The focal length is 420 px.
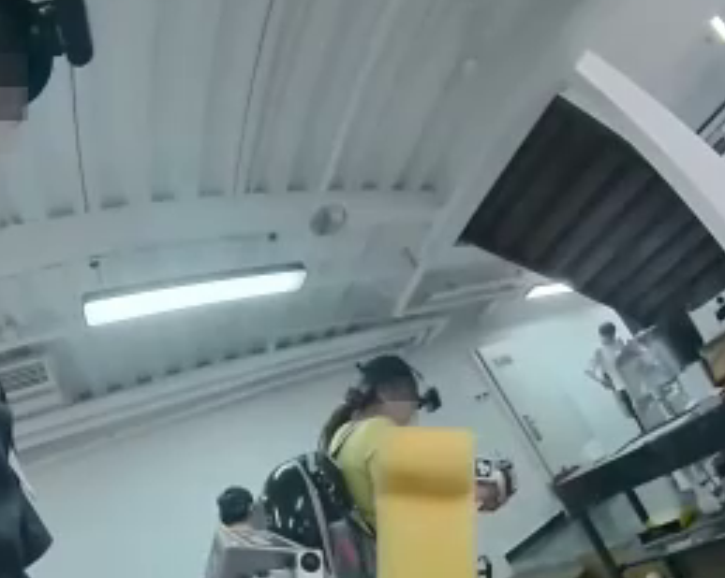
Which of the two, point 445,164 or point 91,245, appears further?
point 445,164

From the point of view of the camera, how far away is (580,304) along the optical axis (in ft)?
17.077

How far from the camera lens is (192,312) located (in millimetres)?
2693

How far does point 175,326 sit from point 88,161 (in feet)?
4.272

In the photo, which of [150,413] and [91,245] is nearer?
[91,245]

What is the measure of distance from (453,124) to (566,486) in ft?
6.698

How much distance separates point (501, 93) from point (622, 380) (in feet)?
6.931

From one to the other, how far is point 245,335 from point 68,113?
6.471ft

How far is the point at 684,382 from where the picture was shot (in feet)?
6.630

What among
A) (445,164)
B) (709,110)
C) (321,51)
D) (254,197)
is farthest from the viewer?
(709,110)

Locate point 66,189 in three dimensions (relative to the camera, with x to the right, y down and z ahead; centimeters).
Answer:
(-125.0, -47.1, 170.2)

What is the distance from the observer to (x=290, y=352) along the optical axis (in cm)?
333.7

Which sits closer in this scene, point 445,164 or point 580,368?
point 445,164

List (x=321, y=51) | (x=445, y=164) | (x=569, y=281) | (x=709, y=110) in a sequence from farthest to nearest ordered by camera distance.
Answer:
1. (x=709, y=110)
2. (x=569, y=281)
3. (x=445, y=164)
4. (x=321, y=51)

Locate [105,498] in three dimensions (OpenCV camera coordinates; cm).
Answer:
(-187.7, 136.6, 258.1)

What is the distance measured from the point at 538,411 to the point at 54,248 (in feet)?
13.477

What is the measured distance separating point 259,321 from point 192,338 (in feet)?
1.610

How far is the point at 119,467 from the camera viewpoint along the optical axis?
2.746 m

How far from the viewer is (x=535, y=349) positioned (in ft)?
14.777

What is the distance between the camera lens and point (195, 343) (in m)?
2.939

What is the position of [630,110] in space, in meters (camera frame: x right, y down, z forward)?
(1.335, -0.997, 1.964)

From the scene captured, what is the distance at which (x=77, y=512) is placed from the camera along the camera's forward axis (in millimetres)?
2461

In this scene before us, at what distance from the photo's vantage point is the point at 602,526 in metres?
1.871
